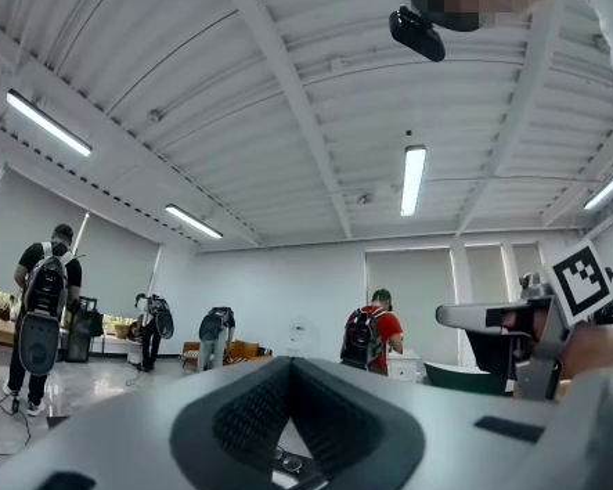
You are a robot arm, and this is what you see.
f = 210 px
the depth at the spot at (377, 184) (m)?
2.58
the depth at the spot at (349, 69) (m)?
1.31
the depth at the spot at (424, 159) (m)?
1.67
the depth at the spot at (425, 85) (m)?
1.34
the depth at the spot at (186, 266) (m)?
4.52
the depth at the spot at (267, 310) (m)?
3.81
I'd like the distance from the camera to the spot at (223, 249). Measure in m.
4.56
